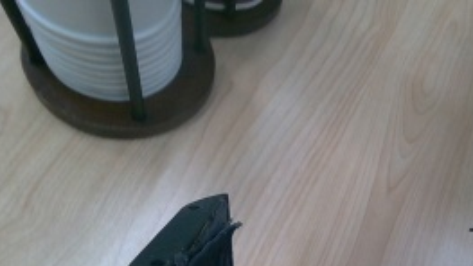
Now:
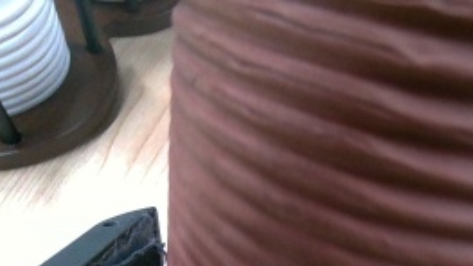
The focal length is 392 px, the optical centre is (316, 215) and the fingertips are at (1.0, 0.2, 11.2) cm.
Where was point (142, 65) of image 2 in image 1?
[233, 62]
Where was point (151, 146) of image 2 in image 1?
[235, 132]
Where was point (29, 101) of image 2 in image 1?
[153, 89]
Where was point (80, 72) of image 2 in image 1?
[187, 68]
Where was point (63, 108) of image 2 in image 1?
[173, 96]
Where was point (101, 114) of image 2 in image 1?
[200, 102]
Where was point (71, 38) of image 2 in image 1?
[185, 40]
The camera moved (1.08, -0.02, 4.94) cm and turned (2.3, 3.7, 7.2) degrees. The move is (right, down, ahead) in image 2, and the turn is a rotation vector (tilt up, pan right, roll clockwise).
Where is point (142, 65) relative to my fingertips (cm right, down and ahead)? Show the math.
Same point in image 1: (233, 62)
Lens distortion: small
Without the rotation = (233, 62) rotated by (-2.3, -3.7, -7.2) degrees = (190, 91)
Shift in x = 190 - 142 = 48 px
Pixels from centre = 190 - 316 = -126 px
Depth = (focal length * move right - pixels from centre * move ahead) / shift = (392 * 1.08 - (-126) * 4.94) / 48 = (423.36 - (-622.44)) / 48 = 1045.8 / 48 = 21.8 cm
Right of the camera = (x - centre x) * depth / focal length = (142 - 316) * 21.8 / 392 = -9.7 cm
Down from the camera = (y - centre y) * depth / focal length = (65 - 215) * 21.8 / 392 = -8.3 cm
From the fingertips = (right, down, depth) - fingertips = (-9.7, -8.3, 21.8) - (1.0, 0.2, 11.2) = (-10.7, -8.5, 10.6) cm
Between the fingers? no
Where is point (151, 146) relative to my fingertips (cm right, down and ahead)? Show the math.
Same point in image 1: (235, 132)
Lens distortion: small
Without the rotation = (235, 132) rotated by (-2.3, -3.7, -7.2) degrees = (200, 160)
Shift in x = 200 - 151 = 49 px
Pixels from centre = 200 - 316 = -116 px
Depth = (focal length * move right - pixels from centre * move ahead) / shift = (392 * 1.08 - (-116) * 4.94) / 49 = (423.36 - (-573.04)) / 49 = 996.4 / 49 = 20.3 cm
Right of the camera = (x - centre x) * depth / focal length = (151 - 316) * 20.3 / 392 = -8.5 cm
Down from the camera = (y - centre y) * depth / focal length = (146 - 215) * 20.3 / 392 = -3.6 cm
From the fingertips = (right, down, depth) - fingertips = (-8.5, -3.6, 20.3) - (1.0, 0.2, 11.2) = (-9.5, -3.8, 9.1) cm
Between the fingers? no
